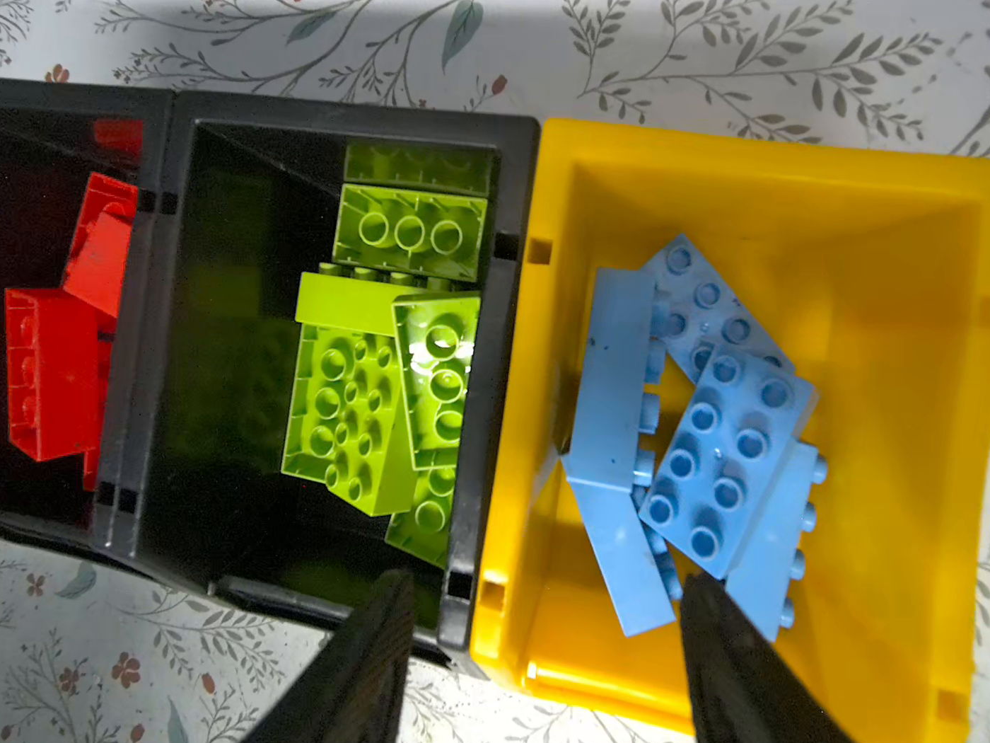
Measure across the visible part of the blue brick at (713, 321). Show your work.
True span ~ 3.1 cm
Edges: (671, 356), (739, 300)
Span in the image = sqrt((739 - 671)**2 + (356 - 300)**2) = 88 px
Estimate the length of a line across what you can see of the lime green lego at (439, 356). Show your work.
True span ~ 6.1 cm
Edges: (435, 293), (447, 466)
Span in the image = sqrt((447 - 435)**2 + (466 - 293)**2) = 173 px
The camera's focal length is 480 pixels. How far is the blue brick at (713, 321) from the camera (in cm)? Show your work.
Depth = focal length * true span / span in the image = 480 * 3.1 / 88 = 16.9 cm
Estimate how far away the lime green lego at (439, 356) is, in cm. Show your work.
Depth = focal length * true span / span in the image = 480 * 6.1 / 173 = 16.9 cm
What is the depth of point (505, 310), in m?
0.13
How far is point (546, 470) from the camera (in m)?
0.15
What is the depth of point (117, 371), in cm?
15.2
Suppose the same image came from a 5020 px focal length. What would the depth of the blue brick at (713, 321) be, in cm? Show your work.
Depth = focal length * true span / span in the image = 5020 * 3.1 / 88 = 176.8 cm
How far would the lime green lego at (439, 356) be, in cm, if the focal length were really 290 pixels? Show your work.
Depth = focal length * true span / span in the image = 290 * 6.1 / 173 = 10.2 cm
